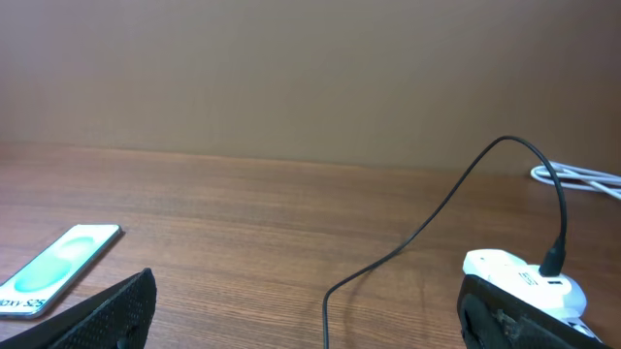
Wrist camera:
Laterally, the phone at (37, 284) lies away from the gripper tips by two hundred eighty-five millimetres left.
